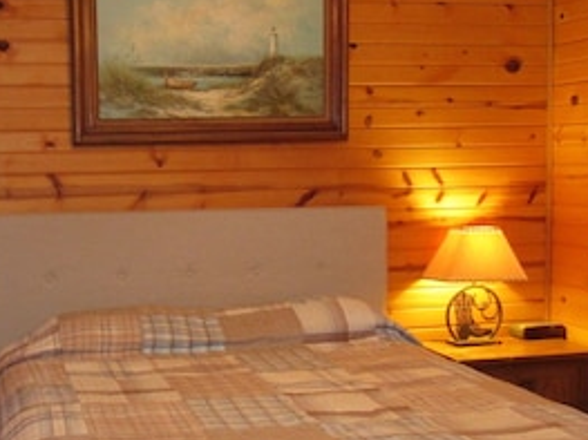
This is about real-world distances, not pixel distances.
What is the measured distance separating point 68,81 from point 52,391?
4.99 ft

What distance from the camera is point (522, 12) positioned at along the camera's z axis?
15.0ft

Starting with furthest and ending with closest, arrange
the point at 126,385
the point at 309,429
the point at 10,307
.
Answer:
the point at 10,307 > the point at 126,385 > the point at 309,429

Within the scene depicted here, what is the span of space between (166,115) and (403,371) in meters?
1.50

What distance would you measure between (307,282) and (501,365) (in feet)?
2.75

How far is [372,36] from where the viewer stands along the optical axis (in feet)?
14.3

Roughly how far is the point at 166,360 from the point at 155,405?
62 cm

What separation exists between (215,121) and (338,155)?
566 mm

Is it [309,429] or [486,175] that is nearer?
[309,429]

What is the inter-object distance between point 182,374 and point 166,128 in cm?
123

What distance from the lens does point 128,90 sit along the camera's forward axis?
4.03 meters

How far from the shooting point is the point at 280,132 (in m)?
4.23

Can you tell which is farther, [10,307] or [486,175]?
[486,175]

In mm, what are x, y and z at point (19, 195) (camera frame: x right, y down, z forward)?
(-1108, -100, 3950)

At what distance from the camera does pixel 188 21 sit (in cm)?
408

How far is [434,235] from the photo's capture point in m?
4.49

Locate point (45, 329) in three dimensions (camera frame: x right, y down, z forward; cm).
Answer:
(-90, 40, 354)

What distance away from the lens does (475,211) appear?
454 cm

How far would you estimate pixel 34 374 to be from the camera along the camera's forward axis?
10.4ft

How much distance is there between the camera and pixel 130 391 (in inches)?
117

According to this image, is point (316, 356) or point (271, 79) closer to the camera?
point (316, 356)

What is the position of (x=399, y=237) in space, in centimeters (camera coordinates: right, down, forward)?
(45, 8, 442)

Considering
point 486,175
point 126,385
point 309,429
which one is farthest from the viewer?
point 486,175
